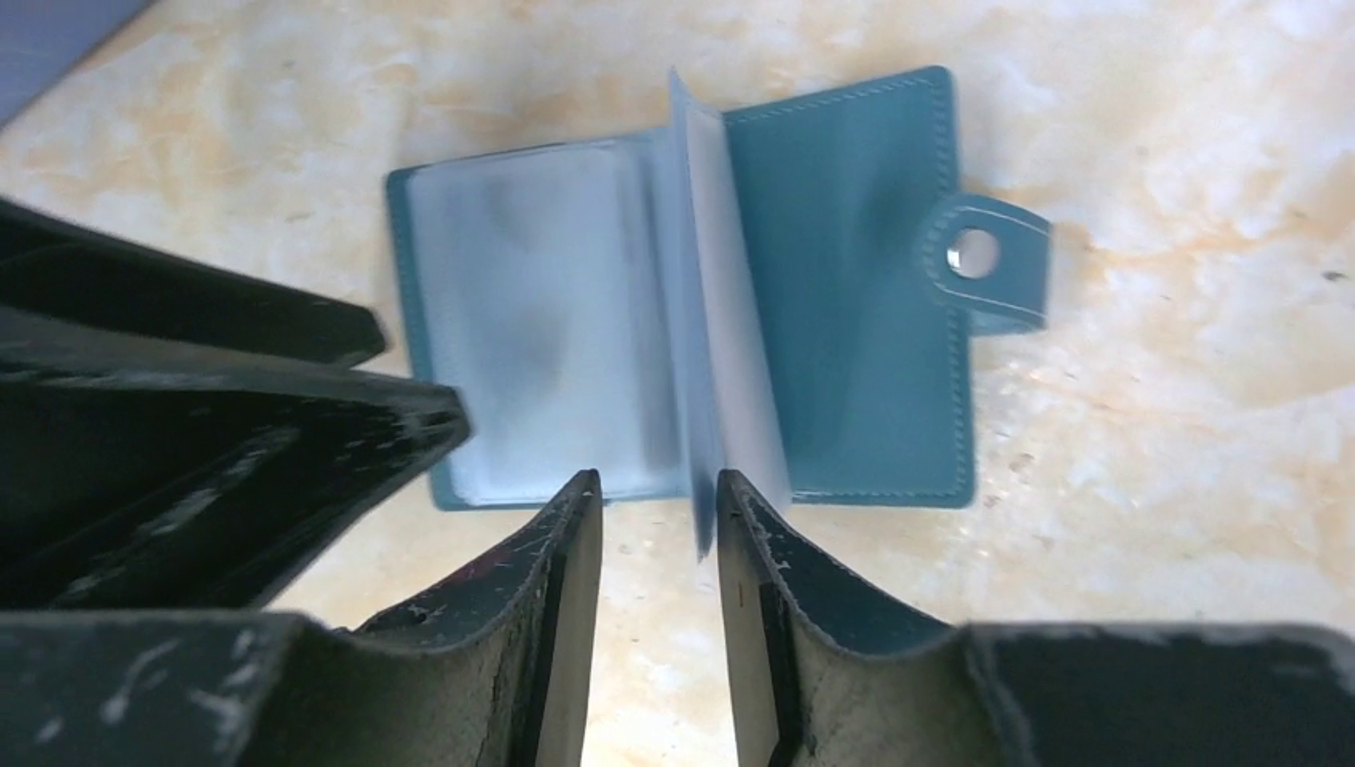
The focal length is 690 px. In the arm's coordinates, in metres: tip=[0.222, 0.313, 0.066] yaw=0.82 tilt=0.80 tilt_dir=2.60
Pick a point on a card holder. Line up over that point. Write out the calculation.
Card holder: at (703, 288)
Where the gripper would land: (690, 452)
Error right in the picture ≈ 0.005 m
Error up in the picture ≈ 0.043 m
Picture right, in the arm's axes = (cos(yaw), sin(yaw)) = (cos(0.82), sin(0.82)) = (0.682, 0.731)
Picture up, in the arm's axes = (-sin(yaw), cos(yaw)) = (-0.731, 0.682)
Move = error right * picture right + error up * picture up = 0.005 * (0.682, 0.731) + 0.043 * (-0.731, 0.682) = (-0.028, 0.033) m
Target = tip + move = (0.222, 0.313) + (-0.028, 0.033) = (0.194, 0.346) m
Length of the move = sqrt((-0.028)^2 + 0.033^2) = 0.043 m
Already lined up (within 0.02 m)? 0.043 >= 0.02, so no
